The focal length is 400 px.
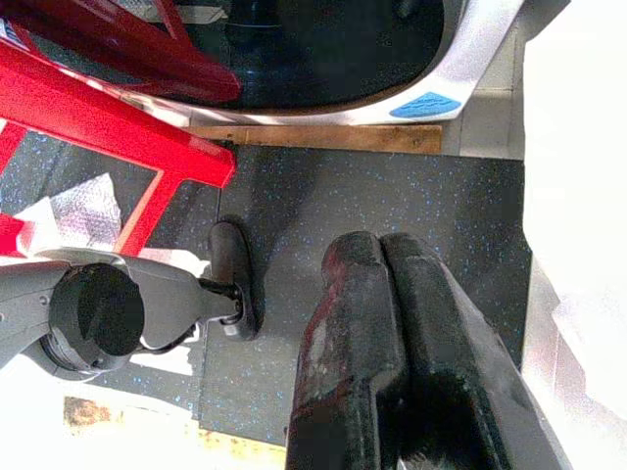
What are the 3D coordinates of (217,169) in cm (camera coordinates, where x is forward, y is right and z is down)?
(63.2, -15.8, -9.7)

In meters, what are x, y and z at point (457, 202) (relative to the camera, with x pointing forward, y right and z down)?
(0.602, 0.214, -0.043)

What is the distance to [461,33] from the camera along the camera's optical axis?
376 millimetres

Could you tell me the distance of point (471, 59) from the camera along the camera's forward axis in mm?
437

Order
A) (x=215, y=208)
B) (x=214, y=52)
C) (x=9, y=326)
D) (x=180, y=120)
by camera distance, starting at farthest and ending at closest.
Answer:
(x=180, y=120) → (x=215, y=208) → (x=214, y=52) → (x=9, y=326)

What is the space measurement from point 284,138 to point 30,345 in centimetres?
53.4

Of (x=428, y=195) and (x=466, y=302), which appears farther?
(x=428, y=195)

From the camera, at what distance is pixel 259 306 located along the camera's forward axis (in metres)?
0.651

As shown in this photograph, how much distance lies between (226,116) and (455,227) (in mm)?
429

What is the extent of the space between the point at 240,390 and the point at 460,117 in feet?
2.118

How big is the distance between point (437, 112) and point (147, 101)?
49.6 centimetres

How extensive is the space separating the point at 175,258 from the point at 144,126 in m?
0.276

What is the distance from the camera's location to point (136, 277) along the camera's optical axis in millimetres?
354

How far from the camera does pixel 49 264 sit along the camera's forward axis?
282 mm

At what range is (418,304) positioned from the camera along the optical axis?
0.063 meters

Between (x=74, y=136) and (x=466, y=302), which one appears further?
(x=74, y=136)

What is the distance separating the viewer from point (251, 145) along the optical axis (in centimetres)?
66.7

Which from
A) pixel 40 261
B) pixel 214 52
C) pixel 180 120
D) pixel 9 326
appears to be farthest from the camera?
pixel 180 120

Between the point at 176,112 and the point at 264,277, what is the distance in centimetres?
36.9

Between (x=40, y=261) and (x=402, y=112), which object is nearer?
(x=40, y=261)

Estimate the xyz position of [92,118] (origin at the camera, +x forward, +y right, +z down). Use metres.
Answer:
(0.428, -0.246, -0.122)

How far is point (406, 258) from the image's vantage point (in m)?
0.074

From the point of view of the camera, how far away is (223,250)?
0.637m
